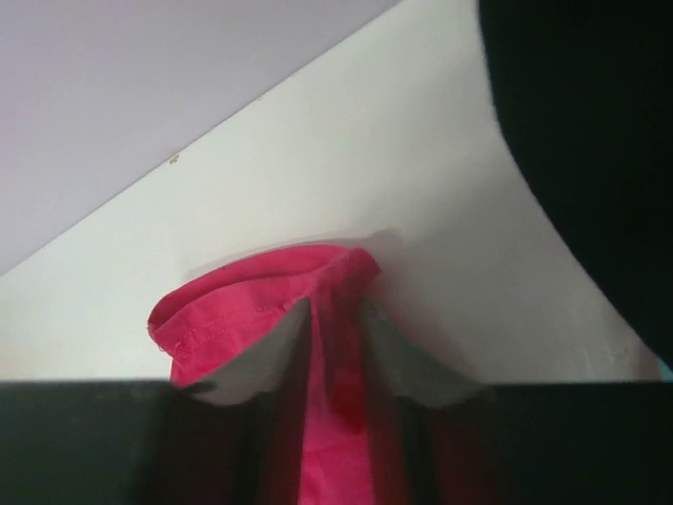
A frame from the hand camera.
The z-distance from the camera to the spot at pixel x=313, y=455 is 6.6 inches.
The spot at pixel x=248, y=142 lies at roughly 7.9 inches from the camera.
From the viewpoint of this photo, the spot at pixel x=231, y=182 is 8.3 inches away.
From the viewpoint of this photo, the spot at pixel x=48, y=346 is 14.5 inches away.
The spot at pixel x=231, y=182 and the spot at pixel x=248, y=142 are 0.9 inches apart.
The estimated depth of the spot at pixel x=2, y=260 from the camera is 14.9 inches.
The spot at pixel x=260, y=225 lies at roughly 7.9 inches from the camera.
